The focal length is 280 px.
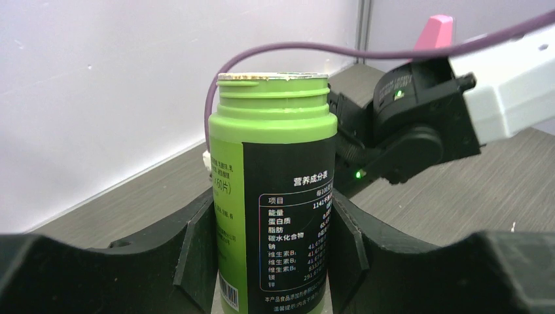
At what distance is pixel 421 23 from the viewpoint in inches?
28.16

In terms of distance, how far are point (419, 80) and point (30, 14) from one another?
53.4cm

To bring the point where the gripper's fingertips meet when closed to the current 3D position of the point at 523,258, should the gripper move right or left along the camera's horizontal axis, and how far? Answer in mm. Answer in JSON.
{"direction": "right", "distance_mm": 33}

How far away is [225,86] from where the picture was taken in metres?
0.095

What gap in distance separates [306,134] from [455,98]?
5.25 inches

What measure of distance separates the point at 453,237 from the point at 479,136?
31.7 cm

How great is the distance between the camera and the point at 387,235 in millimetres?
82

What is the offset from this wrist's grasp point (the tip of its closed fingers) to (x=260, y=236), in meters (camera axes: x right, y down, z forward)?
(-0.003, 0.010, -0.050)

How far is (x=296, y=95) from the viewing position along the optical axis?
9.1cm

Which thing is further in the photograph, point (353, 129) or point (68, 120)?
point (68, 120)

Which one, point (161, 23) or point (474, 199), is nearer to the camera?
point (474, 199)

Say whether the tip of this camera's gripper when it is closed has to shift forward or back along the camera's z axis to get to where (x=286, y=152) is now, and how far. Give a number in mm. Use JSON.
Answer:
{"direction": "back", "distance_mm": 56}

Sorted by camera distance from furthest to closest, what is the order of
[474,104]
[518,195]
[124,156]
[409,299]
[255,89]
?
[124,156], [518,195], [474,104], [255,89], [409,299]

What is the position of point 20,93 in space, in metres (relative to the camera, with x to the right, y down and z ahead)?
(-0.410, -0.102, 0.447)

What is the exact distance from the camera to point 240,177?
0.097 metres

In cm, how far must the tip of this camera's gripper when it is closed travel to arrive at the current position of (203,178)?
46.2

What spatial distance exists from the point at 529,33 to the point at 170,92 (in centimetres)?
57.2

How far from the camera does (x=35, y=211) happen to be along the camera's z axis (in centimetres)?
54.3

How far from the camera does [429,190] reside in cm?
51.0

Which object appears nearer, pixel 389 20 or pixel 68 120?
pixel 68 120

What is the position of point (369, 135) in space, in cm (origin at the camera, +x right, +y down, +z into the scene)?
(7.7, -1.8, 23.5)

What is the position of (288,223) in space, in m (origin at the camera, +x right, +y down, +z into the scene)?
(0.004, 0.022, 0.092)

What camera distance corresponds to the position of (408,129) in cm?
19.2

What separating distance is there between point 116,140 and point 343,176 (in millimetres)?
508

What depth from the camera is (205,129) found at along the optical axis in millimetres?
686

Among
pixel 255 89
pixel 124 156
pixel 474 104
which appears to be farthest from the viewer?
pixel 124 156

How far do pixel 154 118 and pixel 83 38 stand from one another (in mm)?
189
